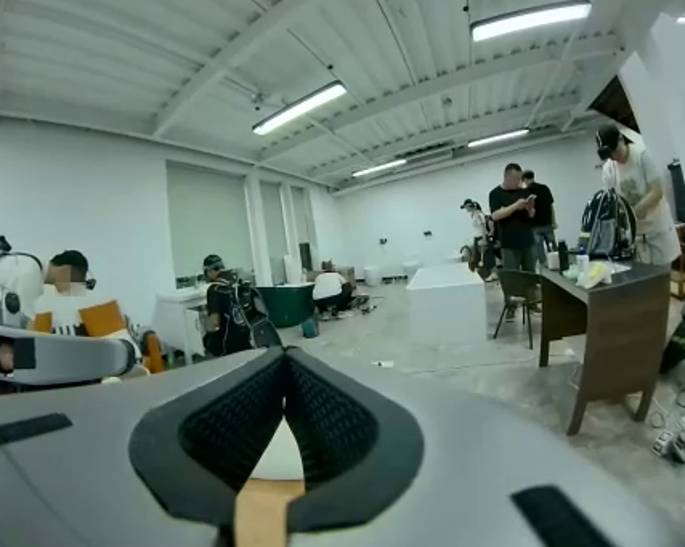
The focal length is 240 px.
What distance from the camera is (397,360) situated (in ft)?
7.305

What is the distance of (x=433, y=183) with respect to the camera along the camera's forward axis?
15.709 ft

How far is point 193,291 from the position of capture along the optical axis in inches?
92.43

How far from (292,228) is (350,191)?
1599 millimetres

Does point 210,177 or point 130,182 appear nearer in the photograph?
point 130,182

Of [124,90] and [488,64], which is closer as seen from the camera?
[124,90]

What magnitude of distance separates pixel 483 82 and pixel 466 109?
81.2 centimetres

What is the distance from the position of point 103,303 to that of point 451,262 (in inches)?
222.45

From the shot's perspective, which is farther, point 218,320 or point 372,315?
point 372,315

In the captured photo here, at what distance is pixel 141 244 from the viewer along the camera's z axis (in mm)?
2051

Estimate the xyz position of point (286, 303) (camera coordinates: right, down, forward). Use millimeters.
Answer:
(-774, 443, 3377)

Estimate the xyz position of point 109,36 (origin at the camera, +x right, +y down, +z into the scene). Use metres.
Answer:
(-1.568, -1.651, 0.681)

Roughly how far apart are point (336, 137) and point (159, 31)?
2631 millimetres

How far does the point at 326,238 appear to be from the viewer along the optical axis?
515.1 centimetres

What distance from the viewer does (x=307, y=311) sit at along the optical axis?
3.628 metres

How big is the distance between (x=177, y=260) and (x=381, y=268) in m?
4.195

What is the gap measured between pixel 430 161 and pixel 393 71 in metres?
2.669

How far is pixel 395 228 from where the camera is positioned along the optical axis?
17.242ft

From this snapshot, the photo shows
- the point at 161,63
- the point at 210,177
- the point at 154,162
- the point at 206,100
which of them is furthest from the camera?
the point at 210,177

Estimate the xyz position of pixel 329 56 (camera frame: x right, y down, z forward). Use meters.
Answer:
(-0.016, -1.989, 1.730)

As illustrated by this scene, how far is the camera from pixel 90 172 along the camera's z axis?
1.475m

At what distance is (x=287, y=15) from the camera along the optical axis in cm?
101.3

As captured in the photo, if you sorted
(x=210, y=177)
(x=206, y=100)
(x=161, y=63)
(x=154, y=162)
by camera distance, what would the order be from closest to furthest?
(x=161, y=63) → (x=206, y=100) → (x=154, y=162) → (x=210, y=177)
